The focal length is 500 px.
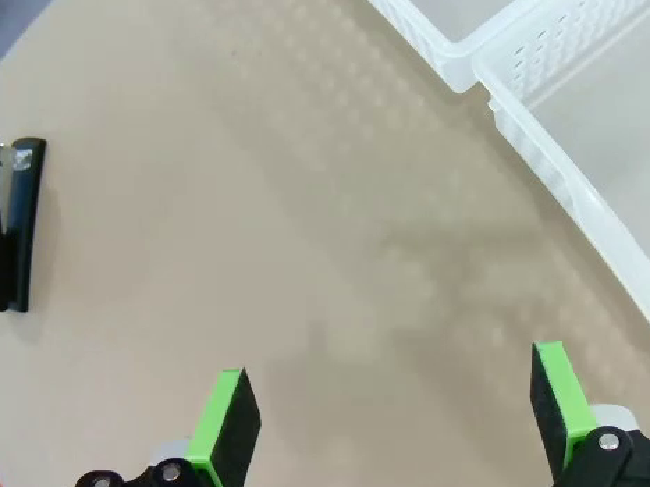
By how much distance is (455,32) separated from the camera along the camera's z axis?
24.3 centimetres

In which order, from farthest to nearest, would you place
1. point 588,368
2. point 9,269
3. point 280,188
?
1. point 9,269
2. point 280,188
3. point 588,368

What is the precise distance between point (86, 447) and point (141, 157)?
0.191 metres

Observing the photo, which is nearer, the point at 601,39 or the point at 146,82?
the point at 601,39

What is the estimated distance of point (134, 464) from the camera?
27.9cm

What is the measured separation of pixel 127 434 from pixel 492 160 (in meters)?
0.263

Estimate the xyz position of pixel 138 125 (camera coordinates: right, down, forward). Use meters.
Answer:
(-0.116, -0.071, 0.292)

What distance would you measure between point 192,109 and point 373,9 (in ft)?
0.388

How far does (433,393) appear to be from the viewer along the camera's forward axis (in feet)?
0.776

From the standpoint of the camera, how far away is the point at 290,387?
256 mm

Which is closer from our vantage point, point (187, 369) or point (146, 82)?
point (187, 369)

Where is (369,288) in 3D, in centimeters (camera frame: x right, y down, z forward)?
(2.2, 2.2, 24.8)

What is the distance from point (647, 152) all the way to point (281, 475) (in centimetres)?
25.5

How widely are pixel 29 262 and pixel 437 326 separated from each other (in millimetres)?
269

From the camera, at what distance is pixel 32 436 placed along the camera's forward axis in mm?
304

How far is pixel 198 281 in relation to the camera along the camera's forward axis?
0.273m

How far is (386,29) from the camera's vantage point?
0.254m

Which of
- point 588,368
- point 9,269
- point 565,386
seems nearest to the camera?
point 565,386

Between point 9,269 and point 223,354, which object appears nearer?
point 223,354

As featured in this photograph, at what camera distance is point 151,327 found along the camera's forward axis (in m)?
0.280

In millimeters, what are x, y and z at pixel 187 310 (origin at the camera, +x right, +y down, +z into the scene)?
(-77, 38, 274)

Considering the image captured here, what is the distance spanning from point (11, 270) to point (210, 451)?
264 millimetres

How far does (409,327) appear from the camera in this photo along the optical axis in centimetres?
24.2
